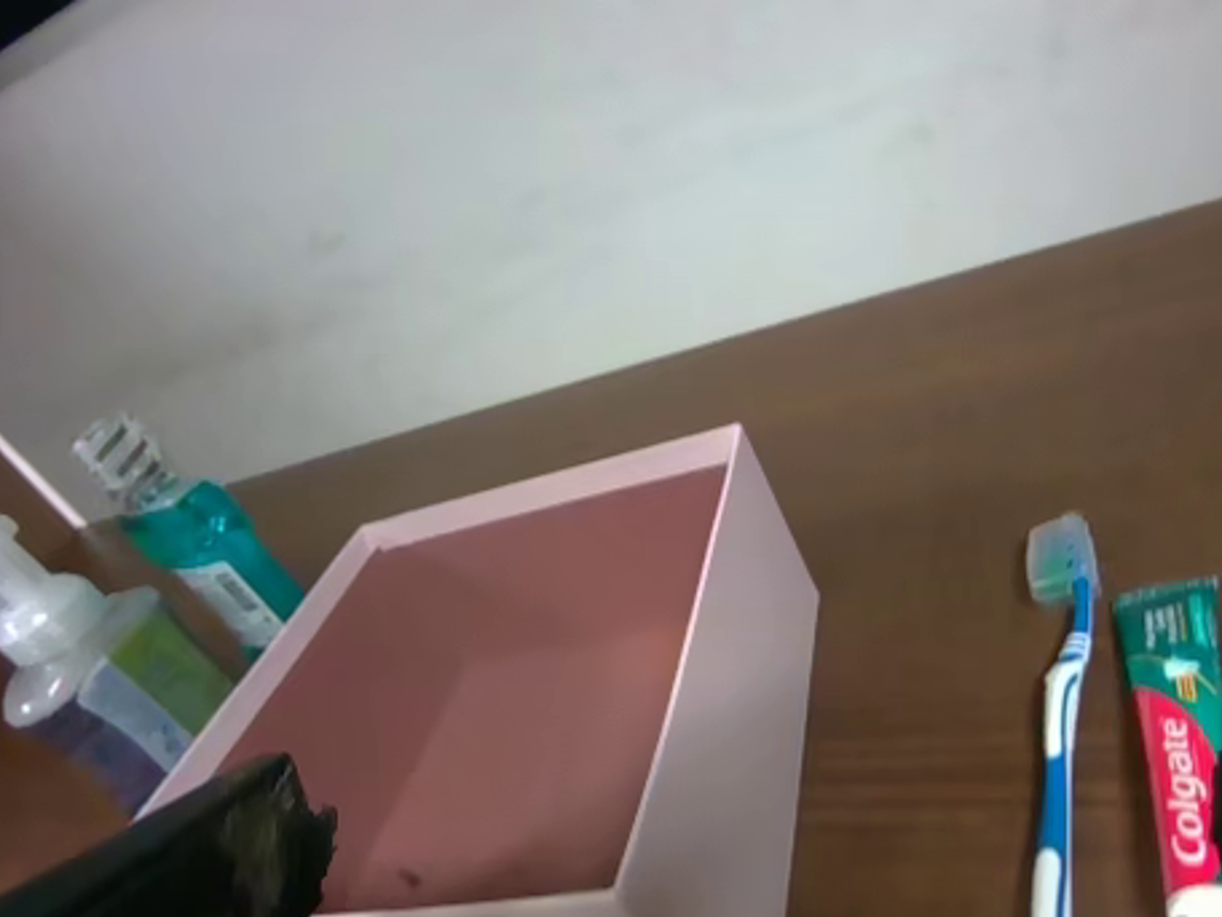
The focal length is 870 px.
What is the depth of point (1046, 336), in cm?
48.8
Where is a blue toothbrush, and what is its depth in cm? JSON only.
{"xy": [1062, 548], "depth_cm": 32.7}
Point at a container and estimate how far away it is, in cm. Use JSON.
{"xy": [526, 687], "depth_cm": 41.1}
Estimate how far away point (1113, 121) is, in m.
0.525
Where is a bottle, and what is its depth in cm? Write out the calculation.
Position in the image: (180, 513)
Opposite edges: (154, 561), (224, 490)
Apparent size = √((224 − 154)² + (561 − 490)²) = 100 px
Actual size ≈ 4.9 cm
Depth = focal length × actual size ÷ apparent size = 870 × 4.9 ÷ 100 = 42.6 cm
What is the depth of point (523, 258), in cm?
66.0
